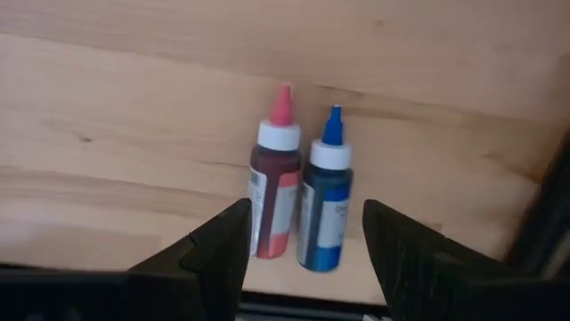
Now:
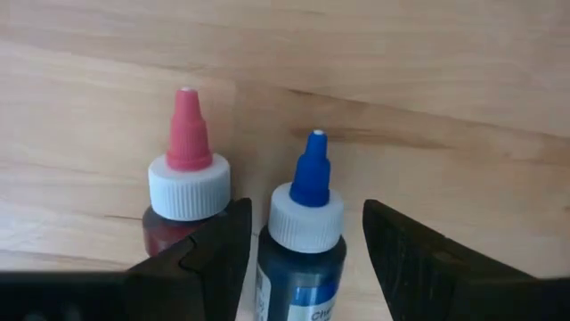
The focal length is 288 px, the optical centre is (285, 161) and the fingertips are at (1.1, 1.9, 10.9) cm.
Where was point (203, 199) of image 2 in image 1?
[287, 141]
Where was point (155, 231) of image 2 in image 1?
[259, 155]
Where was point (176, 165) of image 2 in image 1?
[277, 122]
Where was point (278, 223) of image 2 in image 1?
[315, 154]
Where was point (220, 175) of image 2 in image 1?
[295, 129]
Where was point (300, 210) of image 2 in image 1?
[326, 147]
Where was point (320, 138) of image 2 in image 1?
[337, 110]
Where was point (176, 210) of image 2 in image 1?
[272, 143]
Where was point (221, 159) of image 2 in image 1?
[295, 122]
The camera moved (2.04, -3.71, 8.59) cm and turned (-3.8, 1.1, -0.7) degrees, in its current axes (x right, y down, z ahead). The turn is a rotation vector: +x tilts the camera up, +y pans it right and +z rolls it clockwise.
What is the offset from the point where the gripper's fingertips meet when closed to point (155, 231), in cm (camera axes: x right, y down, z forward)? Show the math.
Same point in image 1: (259, 155)
Lens distortion: small
With the camera's turn undone = (259, 155) rotated by (3.8, -1.1, 0.7) degrees = (254, 135)
Parallax in x = 254 − 155 = 99 px
Pixels from centre = 254 − 285 = -31 px
Depth = (focal length × move right − pixels from centre × move ahead) / parallax = (288 × 2.04 − (-31) × 8.59) / 99 = (587.52 − (-266.29)) / 99 = 853.81 / 99 = 8.6 cm
Right of the camera = (x − centre x) × depth / focal length = (155 − 285) × 8.6 / 288 = -3.9 cm
Down from the camera = (y − centre y) × depth / focal length = (231 − 161) × 8.6 / 288 = 2.1 cm
Offset = (right, down, depth) − fingertips = (-3.9, 2.1, 8.6) − (1.1, 1.9, 10.9) = (-5.0, 0.2, -2.3) cm
If I closed now, would that point be between the fingertips? maybe
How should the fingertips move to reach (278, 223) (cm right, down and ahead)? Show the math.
Same point in image 1: (315, 154)
Lens distortion: small
With the camera's turn undone = (315, 154) rotated by (3.8, -1.1, 0.7) degrees = (310, 135)
Parallax in y = 135 − 223 = -88 px
Pixels from centre = 135 − 161 = -26 px
Depth = (focal length × move down − pixels from centre × move ahead) / parallax = (288 × (-3.71) − (-26) × 8.59) / (-88) = (-1068.48 − (-223.34)) / (-88) = -845.14 / (-88) = 9.6 cm
Right of the camera = (x − centre x) × depth / focal length = (278 − 285) × 9.6 / 288 = -0.2 cm
Down from the camera = (y − centre y) × depth / focal length = (223 − 161) × 9.6 / 288 = 2.1 cm
Offset = (right, down, depth) − fingertips = (-0.2, 2.1, 9.6) − (1.1, 1.9, 10.9) = (-1.3, 0.2, -1.3) cm
If I closed now, would that point be between the fingertips? yes
